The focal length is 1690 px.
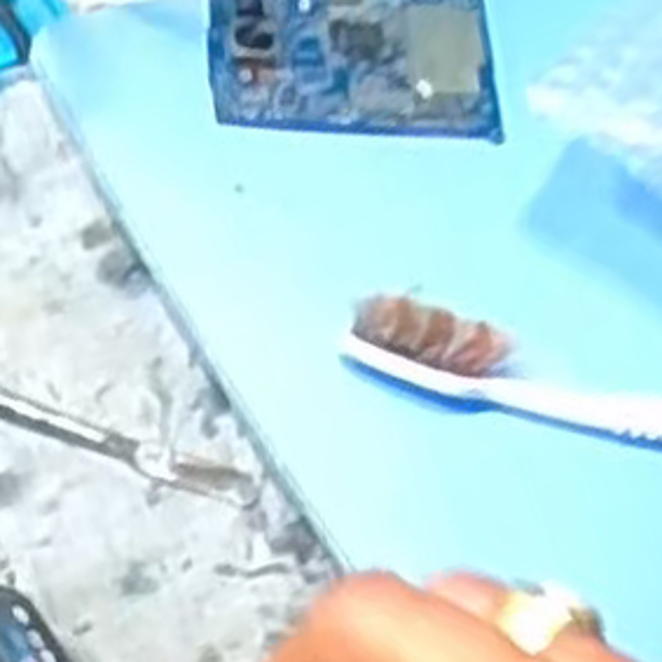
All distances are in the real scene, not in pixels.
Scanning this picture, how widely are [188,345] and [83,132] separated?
0.054 m

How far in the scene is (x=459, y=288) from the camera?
1.216ft

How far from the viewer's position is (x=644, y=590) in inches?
13.48

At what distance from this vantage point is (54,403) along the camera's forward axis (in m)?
0.348

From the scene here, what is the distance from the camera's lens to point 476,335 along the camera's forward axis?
13.64 inches

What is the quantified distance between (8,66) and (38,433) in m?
0.090

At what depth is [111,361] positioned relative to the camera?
0.355 meters

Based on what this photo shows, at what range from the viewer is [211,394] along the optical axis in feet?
1.157

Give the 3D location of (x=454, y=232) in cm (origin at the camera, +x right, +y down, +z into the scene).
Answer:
(2.7, -2.1, 37.8)

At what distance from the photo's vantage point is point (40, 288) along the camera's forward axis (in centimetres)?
36.3

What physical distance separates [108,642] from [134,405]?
0.172 ft

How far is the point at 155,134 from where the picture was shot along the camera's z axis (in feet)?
1.231

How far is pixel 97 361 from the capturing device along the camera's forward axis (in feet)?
1.164

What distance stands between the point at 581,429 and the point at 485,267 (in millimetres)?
42

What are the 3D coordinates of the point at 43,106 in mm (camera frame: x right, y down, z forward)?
(-64, -50, 379)

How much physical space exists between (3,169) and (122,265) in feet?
0.113

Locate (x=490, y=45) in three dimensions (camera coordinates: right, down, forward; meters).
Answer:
(0.036, -0.066, 0.406)

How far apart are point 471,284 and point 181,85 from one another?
0.079 metres
